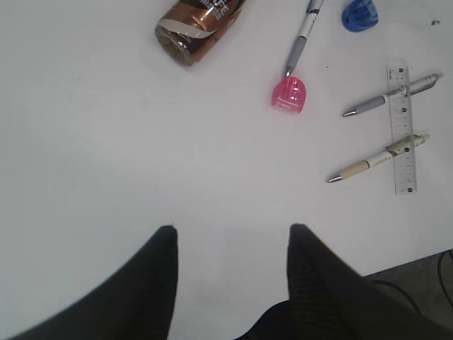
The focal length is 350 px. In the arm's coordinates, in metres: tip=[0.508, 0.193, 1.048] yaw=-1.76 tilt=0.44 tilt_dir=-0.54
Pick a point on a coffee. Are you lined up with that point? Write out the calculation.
Coffee: pixel (199, 29)
Spot straight below the gripper: (189, 196)
Error right in the image ≈ 0.005 m
Error up in the image ≈ 0.172 m
Image right, in the arm's axes = (cos(yaw), sin(yaw)) = (cos(-1.76), sin(-1.76)) = (-0.188, -0.982)
Image up, in the arm's axes = (-sin(yaw), cos(yaw)) = (0.982, -0.188)
Move = error right × image right + error up × image up = 0.005 × (-0.188, -0.982) + 0.172 × (0.982, -0.188) = (0.168, -0.037) m
Target = tip + move = (0.508, 0.193) + (0.168, -0.037) = (0.676, 0.156) m
Length of the move = √(0.168² + (-0.037)²) = 0.172 m
Lined up (within 0.02 m)? 0.172 ≥ 0.02, so no
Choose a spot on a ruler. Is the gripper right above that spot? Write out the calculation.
Ruler: pixel (403, 135)
Spot straight below the gripper: (189, 196)
Error right in the image ≈ 0.269 m
Error up in the image ≈ 0.078 m
Image right, in the arm's axes = (cos(yaw), sin(yaw)) = (cos(-1.76), sin(-1.76)) = (-0.188, -0.982)
Image up, in the arm's axes = (-sin(yaw), cos(yaw)) = (0.982, -0.188)
Move = error right × image right + error up × image up = 0.269 × (-0.188, -0.982) + 0.078 × (0.982, -0.188) = (0.026, -0.279) m
Target = tip + move = (0.508, 0.193) + (0.026, -0.279) = (0.534, -0.086) m
Length of the move = √(0.026² + (-0.279)²) = 0.280 m
Lined up (within 0.02 m)? 0.280 ≥ 0.02, so no
